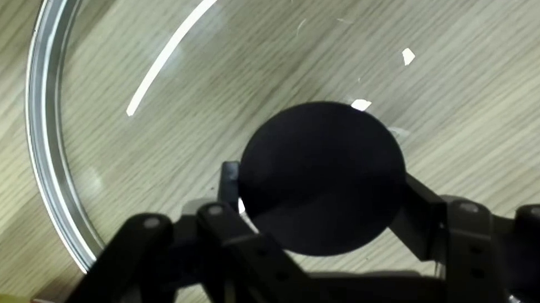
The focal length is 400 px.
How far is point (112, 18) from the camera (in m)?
0.200
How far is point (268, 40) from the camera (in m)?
0.196
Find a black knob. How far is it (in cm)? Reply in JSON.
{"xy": [322, 178], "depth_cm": 14.1}
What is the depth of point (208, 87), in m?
0.204
